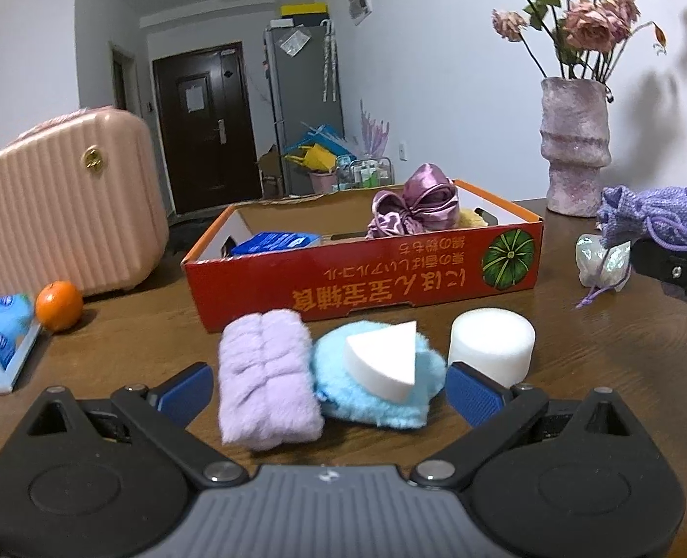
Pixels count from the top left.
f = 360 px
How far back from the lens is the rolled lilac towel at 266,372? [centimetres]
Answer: Its depth is about 19.5 centimetres.
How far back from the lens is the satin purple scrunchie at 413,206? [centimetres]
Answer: Its depth is about 34.4 centimetres.
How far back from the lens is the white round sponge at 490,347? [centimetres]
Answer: Its depth is about 20.8 centimetres.
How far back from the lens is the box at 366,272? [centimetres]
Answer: Its depth is about 30.2 centimetres.
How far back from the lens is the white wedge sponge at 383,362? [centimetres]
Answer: Its depth is about 17.7 centimetres.
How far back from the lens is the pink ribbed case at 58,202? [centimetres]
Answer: Its depth is about 33.6 centimetres.
